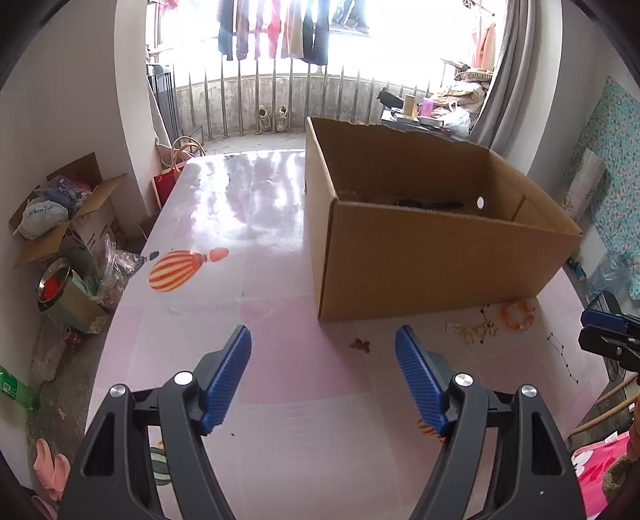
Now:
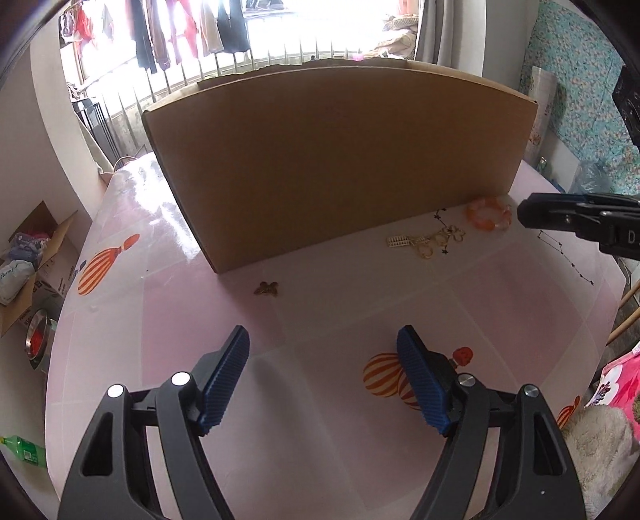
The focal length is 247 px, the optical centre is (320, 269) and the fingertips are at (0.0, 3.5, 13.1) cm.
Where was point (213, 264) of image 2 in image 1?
[321, 314]
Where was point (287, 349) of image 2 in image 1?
[372, 394]
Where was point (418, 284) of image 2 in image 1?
[460, 363]
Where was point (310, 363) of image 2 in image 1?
[385, 407]
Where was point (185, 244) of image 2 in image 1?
[284, 280]
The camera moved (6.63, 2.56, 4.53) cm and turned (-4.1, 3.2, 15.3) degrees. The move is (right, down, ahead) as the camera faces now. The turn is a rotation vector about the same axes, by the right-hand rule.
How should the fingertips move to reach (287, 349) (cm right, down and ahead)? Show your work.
Same point in image 1: (372, 394)
Lens distortion: too large to triangulate
Estimated depth ≈ 12.2 cm
Right of the camera ≈ -1.7 cm
Down from the camera ≈ 4.1 cm
Offset = (right, down, depth) - fingertips = (-1.7, 4.1, 12.2) - (0.0, 3.5, 13.1) = (-1.7, 0.6, -0.9) cm
Is that point where the fingertips would close? yes
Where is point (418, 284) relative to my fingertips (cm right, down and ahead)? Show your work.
Same point in image 1: (460, 363)
Lens distortion: too large to triangulate
Estimated depth ≈ 14.0 cm
Right of the camera ≈ 5.9 cm
Down from the camera ≈ 0.9 cm
Offset = (right, down, depth) - fingertips = (5.9, 0.9, 14.0) - (0.0, 3.5, 13.1) = (5.9, -2.6, 0.9) cm
Is that point where the fingertips would close? no
